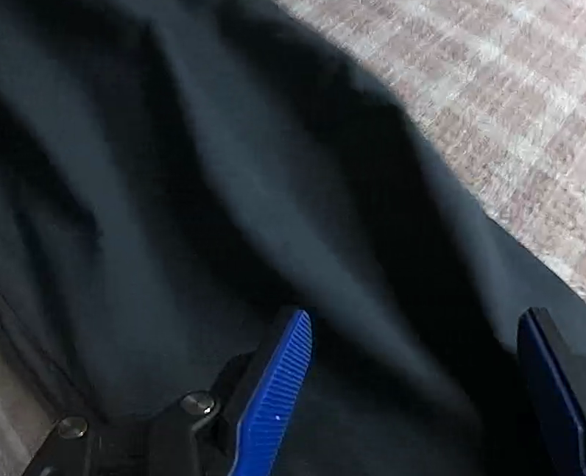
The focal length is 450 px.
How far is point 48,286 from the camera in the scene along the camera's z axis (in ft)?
0.540

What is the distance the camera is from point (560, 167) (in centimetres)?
16.6

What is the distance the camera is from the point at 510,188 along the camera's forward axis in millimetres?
168

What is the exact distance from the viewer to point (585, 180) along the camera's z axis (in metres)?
0.161

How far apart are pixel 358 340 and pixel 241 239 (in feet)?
0.169

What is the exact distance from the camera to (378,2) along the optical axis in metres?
0.213

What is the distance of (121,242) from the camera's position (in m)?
0.167

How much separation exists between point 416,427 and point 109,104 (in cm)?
17.7

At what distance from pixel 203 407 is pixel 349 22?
0.196 m

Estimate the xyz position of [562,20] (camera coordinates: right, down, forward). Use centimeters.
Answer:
(13.7, -11.6, 18.9)

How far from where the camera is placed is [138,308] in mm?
156

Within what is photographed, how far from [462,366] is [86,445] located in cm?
11.0

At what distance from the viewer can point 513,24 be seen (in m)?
0.193

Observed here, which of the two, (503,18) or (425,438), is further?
(503,18)

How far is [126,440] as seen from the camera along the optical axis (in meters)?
0.079

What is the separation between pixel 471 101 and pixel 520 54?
0.041 meters

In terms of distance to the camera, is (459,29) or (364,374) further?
(459,29)

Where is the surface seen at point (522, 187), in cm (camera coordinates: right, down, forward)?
(9.2, -2.0, 16.7)

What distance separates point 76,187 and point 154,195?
0.036 metres

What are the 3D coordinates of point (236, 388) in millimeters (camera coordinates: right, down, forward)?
(-13, 30, 90)
